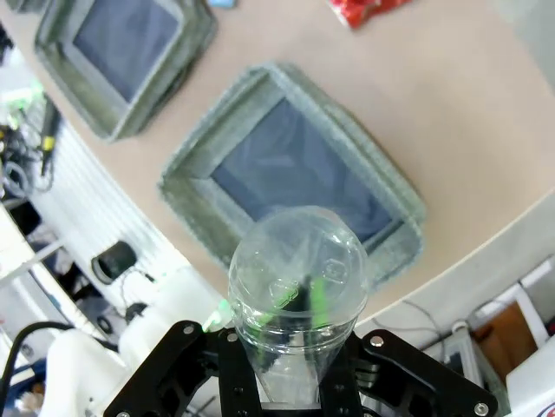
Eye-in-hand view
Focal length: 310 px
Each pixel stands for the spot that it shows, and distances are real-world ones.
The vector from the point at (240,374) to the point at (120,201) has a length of 731 mm.
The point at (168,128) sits 444 mm from the camera.
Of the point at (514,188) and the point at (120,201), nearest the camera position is the point at (514,188).
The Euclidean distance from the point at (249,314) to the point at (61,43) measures 594 mm.
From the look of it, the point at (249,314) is 99 mm from the camera.
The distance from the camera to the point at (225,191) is 444 mm.
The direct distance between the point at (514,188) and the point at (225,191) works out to 397 mm.
